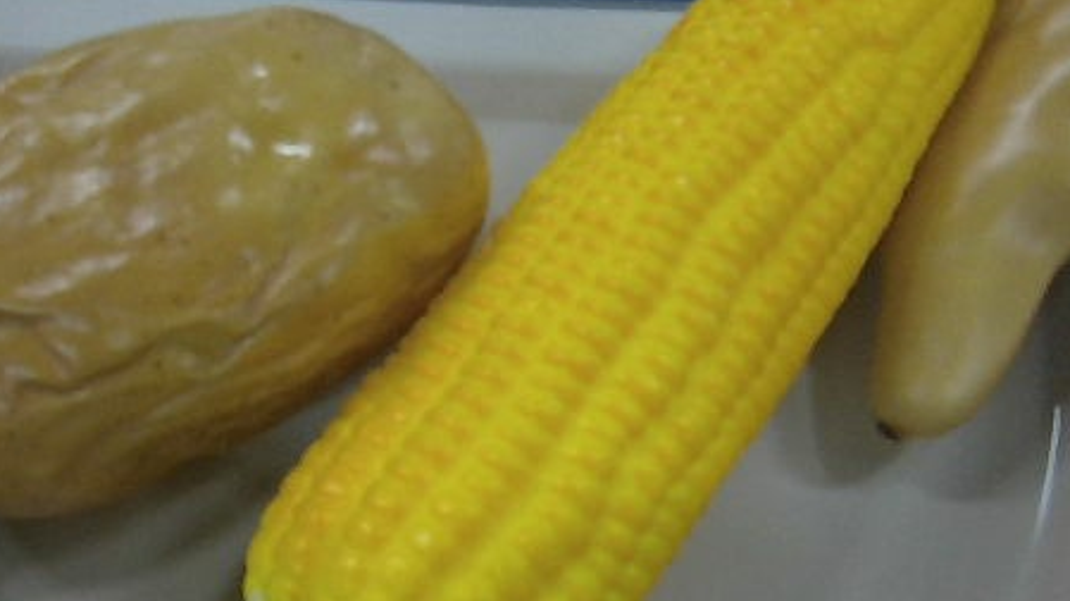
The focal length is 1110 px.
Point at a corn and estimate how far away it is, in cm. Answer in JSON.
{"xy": [635, 347], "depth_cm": 14.3}
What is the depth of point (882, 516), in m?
0.189
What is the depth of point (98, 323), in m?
0.138
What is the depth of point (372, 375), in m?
0.158
